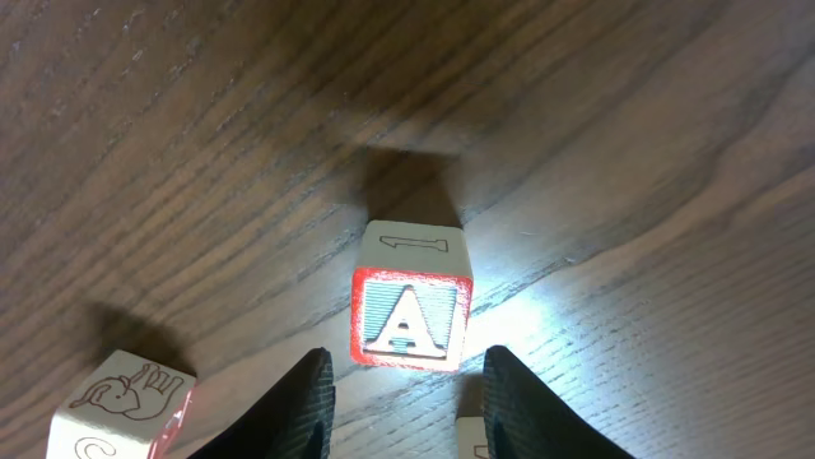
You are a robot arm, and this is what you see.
Q1. am I lined up on the cube located at <411, 287> to within 0.04 metres
A1. Yes.

Q2. am I lined up on the cow drawing located at <134, 397> to within 0.04 metres
A2. No.

Q3. From the fingertips, how far forward (along the gripper axis) is the cow drawing located at <134, 397>?
A3. Approximately 0.029 metres.

Q4. Along the tool's pointing axis, how far past the tip is the cube located at <411, 287>?
A4. Approximately 0.014 metres.

